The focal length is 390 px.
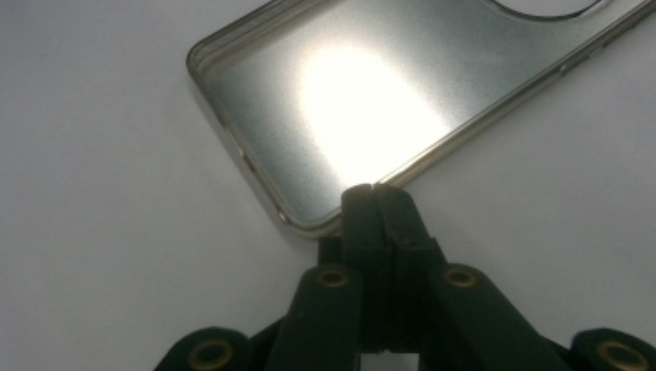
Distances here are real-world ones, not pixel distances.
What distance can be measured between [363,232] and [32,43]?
6.05 inches

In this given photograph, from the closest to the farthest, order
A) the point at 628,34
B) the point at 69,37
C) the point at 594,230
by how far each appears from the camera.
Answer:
the point at 594,230 < the point at 628,34 < the point at 69,37

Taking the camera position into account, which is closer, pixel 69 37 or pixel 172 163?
pixel 172 163

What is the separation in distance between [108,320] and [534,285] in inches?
4.79

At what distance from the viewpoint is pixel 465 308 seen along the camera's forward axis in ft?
0.20

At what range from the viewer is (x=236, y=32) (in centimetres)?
14.4

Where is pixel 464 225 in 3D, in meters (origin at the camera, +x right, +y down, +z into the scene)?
(0.040, 0.012, 0.112)

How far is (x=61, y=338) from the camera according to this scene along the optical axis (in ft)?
0.37

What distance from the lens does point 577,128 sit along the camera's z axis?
0.390ft

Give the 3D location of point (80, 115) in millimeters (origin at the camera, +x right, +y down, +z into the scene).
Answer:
(-87, -25, 137)

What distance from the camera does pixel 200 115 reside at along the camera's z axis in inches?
5.23

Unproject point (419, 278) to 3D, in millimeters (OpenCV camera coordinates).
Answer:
(18, 18, 73)

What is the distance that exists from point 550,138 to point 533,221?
0.03 m

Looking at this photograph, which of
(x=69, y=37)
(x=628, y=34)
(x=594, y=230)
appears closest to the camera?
(x=594, y=230)

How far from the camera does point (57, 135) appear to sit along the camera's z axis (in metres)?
0.14

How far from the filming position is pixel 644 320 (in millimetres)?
99

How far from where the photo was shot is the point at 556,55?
0.422 feet

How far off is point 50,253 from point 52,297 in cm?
1.4

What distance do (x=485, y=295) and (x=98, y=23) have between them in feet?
0.54

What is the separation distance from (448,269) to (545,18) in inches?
4.43

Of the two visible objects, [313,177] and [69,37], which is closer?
[313,177]

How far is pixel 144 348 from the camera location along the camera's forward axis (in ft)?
0.36
